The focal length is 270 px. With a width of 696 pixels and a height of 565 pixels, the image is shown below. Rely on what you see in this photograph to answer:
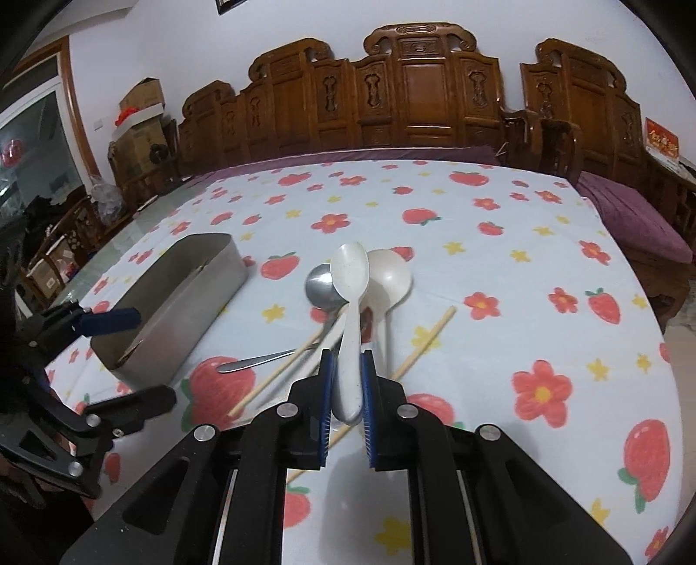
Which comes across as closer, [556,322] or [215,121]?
[556,322]

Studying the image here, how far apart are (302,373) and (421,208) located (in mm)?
288

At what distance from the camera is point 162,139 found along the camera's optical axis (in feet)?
4.772

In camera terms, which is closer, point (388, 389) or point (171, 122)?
point (388, 389)

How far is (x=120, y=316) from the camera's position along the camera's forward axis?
152 millimetres

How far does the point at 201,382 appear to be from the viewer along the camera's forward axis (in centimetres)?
21.1

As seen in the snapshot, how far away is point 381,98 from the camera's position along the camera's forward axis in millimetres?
990

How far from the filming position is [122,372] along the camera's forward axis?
16.7 cm

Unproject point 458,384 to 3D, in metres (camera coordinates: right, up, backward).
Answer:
(0.081, -0.066, -0.175)

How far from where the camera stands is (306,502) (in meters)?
0.131

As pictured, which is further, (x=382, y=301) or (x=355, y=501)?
(x=382, y=301)

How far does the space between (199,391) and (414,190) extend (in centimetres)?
42.0

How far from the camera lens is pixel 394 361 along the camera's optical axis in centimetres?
20.1

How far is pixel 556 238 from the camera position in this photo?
27.5 cm

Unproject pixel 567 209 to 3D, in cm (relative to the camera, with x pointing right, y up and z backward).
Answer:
(37.6, 14.2, -32.5)

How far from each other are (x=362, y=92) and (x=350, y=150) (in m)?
0.309

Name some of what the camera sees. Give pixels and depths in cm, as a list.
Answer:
- strawberry-print tablecloth [522,270]: 24.6 cm
- pale plastic spoon [351,304]: 16.7 cm

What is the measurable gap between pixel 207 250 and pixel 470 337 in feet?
1.102
